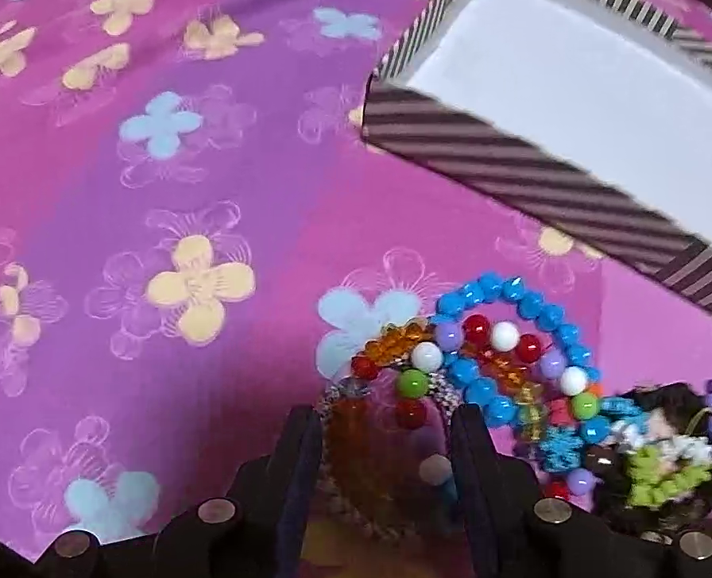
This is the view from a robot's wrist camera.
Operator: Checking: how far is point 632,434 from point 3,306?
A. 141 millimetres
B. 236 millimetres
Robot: B.
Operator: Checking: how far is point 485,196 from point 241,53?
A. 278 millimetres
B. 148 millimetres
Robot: B.
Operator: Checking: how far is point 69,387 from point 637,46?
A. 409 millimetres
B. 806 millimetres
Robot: A.
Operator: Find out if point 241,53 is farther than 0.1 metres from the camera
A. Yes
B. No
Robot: A.
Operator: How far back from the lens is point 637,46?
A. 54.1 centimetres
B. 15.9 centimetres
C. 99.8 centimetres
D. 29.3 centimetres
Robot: D.
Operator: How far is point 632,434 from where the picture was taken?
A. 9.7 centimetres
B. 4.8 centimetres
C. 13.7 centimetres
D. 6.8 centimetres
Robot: C.
